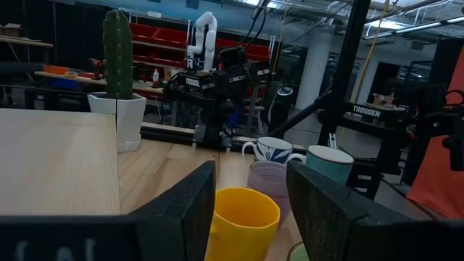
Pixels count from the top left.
Q1. Would moving the green mug seen at (326,159) a bit to the left, as the camera sees it, bring it sideways closer to the handle seen at (249,143)?
A1. yes

Q2. Rotate this image 180 degrees: would the handle seen at (249,143) then appear higher than the orange-yellow mug seen at (247,211)?
A2. no

Q3. After a 90-degree clockwise rotation of the image, is the green mug seen at (326,159) positioned below or above the handle seen at (249,143)?
A3. below

Q4. A robot reported the handle seen at (249,143) as the less distant object compared with the orange-yellow mug seen at (247,211). Was that report accurate?
A4. no

Q5. Is the sign of range_to(the handle seen at (249,143)) minus range_to(the orange-yellow mug seen at (247,211)) positive or negative?
A5. positive

